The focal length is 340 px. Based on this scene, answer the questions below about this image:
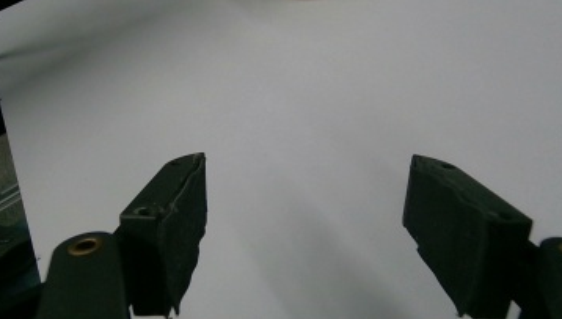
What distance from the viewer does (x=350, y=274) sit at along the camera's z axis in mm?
170

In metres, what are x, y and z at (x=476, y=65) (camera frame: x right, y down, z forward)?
(0.132, -0.064, 0.232)

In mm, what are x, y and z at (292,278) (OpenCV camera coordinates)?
(6, 60, 174)

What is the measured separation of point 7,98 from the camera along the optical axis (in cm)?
32.3

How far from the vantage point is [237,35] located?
1.007ft

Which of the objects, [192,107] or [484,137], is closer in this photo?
[484,137]

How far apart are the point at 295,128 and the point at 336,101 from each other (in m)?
0.035

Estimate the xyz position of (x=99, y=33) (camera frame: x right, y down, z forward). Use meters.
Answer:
(-0.196, -0.136, 0.360)

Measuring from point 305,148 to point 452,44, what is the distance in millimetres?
137

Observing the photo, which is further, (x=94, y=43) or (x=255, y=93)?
(x=94, y=43)

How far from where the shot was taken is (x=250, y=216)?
199mm

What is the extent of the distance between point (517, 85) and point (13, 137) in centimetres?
38.7

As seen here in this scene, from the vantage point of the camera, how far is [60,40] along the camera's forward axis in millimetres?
369

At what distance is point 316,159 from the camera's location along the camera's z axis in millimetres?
213

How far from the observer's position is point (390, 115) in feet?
0.726

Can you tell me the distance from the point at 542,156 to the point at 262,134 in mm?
161

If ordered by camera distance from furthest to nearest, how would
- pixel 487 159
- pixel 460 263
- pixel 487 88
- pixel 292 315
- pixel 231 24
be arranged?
pixel 231 24 → pixel 487 88 → pixel 487 159 → pixel 292 315 → pixel 460 263

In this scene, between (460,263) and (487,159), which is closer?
(460,263)

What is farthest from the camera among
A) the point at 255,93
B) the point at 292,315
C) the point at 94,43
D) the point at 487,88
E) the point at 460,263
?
the point at 94,43

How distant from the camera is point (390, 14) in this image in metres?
0.282

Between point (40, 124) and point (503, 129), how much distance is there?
350 mm

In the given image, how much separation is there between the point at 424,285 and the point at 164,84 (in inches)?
9.51

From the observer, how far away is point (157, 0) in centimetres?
37.6
